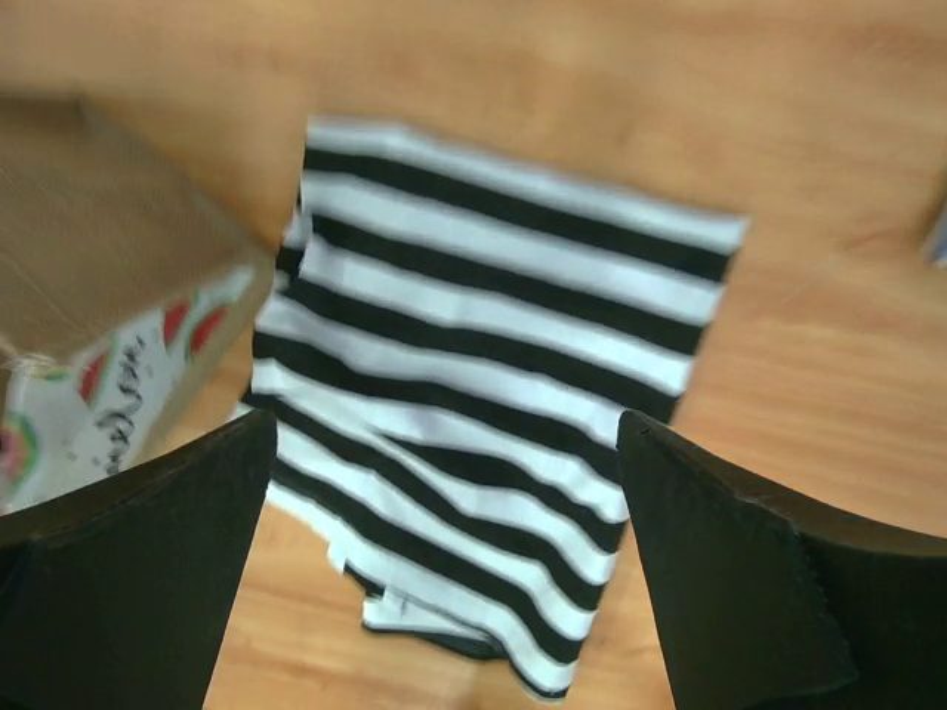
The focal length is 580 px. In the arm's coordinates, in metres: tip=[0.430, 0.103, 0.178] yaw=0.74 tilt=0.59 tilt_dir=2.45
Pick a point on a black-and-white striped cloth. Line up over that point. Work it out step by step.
Black-and-white striped cloth: at (471, 309)
Spot straight below the gripper: (484, 304)
Offset right in the picture ≈ -0.007 m
Offset up in the picture ≈ -0.003 m
Picture right, in the arm's axes = (cos(yaw), sin(yaw)) = (cos(0.74), sin(0.74)) = (0.738, 0.674)
Picture up, in the arm's axes = (-sin(yaw), cos(yaw)) = (-0.674, 0.738)
Move = offset right * picture right + offset up * picture up = -0.007 * (0.738, 0.674) + (-0.003) * (-0.674, 0.738) = (-0.003, -0.007) m
Goal = tip + move = (0.430, 0.103) + (-0.003, -0.007) = (0.427, 0.096) m
Distance to move = sqrt((-0.003)^2 + (-0.007)^2) = 0.008 m
Lined up before moving (within 0.02 m)? 0.008 < 0.02, so yes
